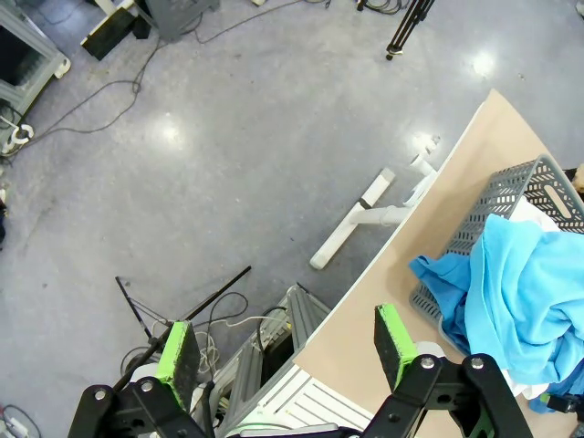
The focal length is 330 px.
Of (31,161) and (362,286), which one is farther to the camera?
(31,161)

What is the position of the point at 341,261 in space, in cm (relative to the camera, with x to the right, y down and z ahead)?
(20.6, 17.0, 136.4)

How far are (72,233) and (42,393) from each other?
1029mm

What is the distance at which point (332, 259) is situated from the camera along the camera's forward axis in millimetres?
1362

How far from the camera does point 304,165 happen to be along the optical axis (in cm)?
135.2

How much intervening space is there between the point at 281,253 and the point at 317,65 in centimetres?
83.7

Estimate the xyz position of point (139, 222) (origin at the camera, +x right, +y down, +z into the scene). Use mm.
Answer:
(-659, 6, 1317)

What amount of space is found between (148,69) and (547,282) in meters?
1.590

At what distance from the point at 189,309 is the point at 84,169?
80.5 centimetres

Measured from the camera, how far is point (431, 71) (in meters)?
1.385

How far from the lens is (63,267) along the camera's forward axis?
4.258ft

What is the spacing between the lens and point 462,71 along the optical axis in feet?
4.586

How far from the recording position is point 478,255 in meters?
0.333

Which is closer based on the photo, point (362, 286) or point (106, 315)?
point (362, 286)

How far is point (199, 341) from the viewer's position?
4.374 ft

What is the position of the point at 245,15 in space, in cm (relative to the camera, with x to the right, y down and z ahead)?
(-21.8, -96.0, 133.3)

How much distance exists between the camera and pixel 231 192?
1336mm

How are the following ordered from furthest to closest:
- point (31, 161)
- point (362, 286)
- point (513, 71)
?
point (513, 71), point (31, 161), point (362, 286)

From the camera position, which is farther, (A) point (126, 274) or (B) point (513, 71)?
(B) point (513, 71)

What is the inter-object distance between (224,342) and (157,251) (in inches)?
19.10

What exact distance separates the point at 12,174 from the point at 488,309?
1.969 m

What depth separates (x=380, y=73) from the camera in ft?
4.492

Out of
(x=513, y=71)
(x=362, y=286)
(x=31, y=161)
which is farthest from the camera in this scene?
(x=513, y=71)
